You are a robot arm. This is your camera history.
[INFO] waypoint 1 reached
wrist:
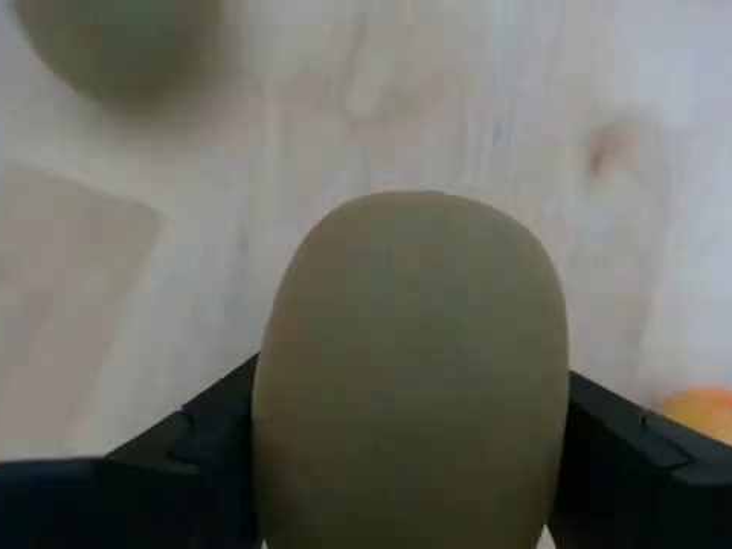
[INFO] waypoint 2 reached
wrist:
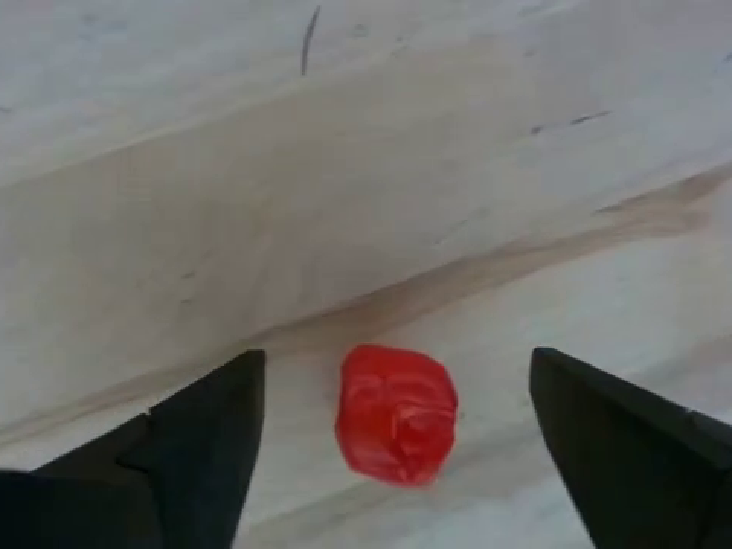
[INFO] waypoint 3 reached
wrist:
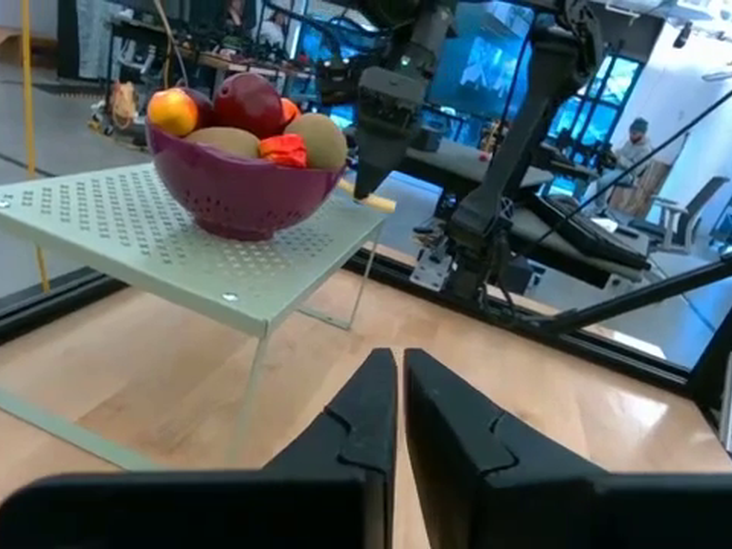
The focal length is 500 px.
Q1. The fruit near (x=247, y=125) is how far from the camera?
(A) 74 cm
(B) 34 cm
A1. (B)

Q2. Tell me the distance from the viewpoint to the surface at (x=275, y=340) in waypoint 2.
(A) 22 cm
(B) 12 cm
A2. (B)

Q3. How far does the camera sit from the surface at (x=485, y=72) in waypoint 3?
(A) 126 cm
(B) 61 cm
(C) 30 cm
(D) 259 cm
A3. (A)

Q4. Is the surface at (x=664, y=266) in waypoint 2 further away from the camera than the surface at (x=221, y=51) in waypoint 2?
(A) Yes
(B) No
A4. (A)

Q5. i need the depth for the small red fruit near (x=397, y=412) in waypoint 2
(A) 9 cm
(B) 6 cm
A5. (A)

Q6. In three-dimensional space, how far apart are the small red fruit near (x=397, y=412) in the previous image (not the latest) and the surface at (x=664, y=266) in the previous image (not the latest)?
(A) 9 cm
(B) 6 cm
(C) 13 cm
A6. (A)

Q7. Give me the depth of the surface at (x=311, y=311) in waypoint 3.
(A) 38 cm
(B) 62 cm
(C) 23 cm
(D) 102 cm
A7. (B)

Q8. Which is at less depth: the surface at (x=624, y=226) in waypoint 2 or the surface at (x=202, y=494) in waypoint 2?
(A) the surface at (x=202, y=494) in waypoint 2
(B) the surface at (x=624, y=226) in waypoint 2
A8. (A)

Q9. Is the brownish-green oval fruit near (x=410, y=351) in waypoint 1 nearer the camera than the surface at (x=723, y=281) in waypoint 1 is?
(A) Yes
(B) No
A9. (A)

